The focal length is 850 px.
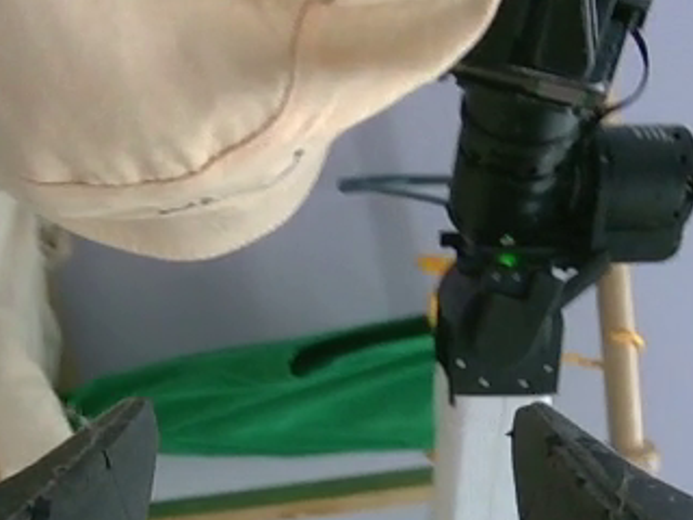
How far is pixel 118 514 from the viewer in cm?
12.1

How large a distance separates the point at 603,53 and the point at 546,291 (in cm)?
12.6

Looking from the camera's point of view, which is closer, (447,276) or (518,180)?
(518,180)

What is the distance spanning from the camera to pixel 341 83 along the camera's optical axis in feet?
0.730

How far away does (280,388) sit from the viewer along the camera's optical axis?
0.642 meters

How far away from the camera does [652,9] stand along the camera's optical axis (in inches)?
34.18

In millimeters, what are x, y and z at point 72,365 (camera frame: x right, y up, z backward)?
(-284, -109, -866)

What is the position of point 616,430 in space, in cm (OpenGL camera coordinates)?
(23.4, -14.8, -72.9)

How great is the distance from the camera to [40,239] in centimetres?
76.4

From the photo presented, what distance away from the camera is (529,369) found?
43.8 centimetres

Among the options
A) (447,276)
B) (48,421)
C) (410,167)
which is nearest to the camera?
(447,276)

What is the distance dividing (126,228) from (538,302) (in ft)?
0.787

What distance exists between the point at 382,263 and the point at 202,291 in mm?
187

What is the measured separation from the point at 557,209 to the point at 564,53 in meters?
0.115

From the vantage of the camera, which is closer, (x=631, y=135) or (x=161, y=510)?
(x=631, y=135)

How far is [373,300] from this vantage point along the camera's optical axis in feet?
2.873

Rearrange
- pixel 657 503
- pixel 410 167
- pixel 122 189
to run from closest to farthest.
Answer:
pixel 657 503 → pixel 122 189 → pixel 410 167

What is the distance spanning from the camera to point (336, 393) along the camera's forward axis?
71.1 centimetres

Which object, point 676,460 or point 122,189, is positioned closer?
point 122,189

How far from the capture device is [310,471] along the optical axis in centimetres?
85.5

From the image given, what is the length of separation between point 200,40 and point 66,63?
33 mm

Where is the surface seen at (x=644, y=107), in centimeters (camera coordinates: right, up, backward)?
(30.2, 15.4, -87.3)

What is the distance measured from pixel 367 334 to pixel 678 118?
0.449 metres
